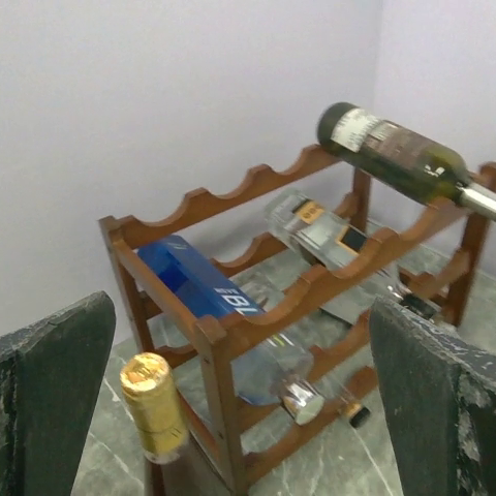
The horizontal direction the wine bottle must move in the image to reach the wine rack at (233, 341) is left.
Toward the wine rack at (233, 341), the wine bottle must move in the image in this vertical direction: down.
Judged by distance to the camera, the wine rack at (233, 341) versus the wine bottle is closer.
